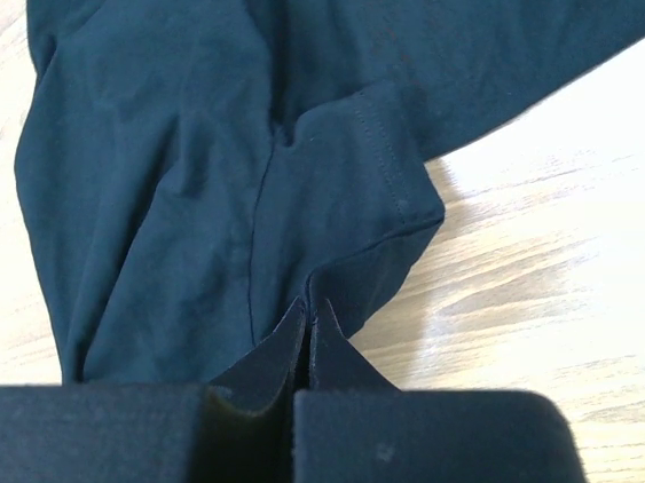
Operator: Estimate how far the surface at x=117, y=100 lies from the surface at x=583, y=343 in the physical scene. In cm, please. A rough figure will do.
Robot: It comes to 29 cm.
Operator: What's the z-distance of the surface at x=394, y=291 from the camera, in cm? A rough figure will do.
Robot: Close to 23 cm.
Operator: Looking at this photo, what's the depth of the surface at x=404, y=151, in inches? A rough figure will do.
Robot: Close to 8 in.
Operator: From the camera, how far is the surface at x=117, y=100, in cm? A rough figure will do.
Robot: It's roughly 26 cm from the lens.
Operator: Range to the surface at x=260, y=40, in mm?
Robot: It's 204 mm away.
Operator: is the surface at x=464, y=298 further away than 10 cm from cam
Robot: yep
